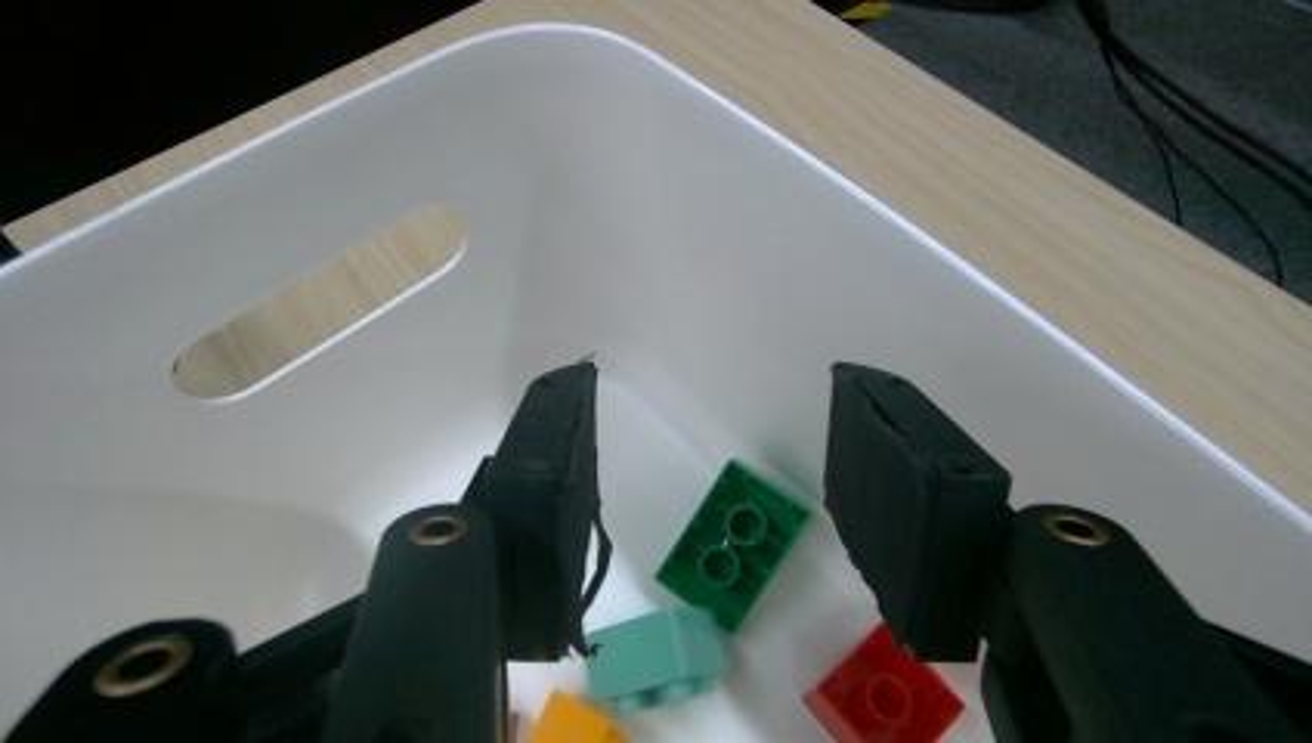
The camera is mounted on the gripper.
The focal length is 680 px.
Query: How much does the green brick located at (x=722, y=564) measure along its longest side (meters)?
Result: 0.045m
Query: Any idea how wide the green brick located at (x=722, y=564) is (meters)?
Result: 0.030m
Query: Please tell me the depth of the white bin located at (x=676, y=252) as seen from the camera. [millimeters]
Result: 192mm
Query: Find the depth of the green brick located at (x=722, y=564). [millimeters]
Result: 216mm
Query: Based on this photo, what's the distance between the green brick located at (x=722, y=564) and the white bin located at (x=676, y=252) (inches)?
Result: 3.9in
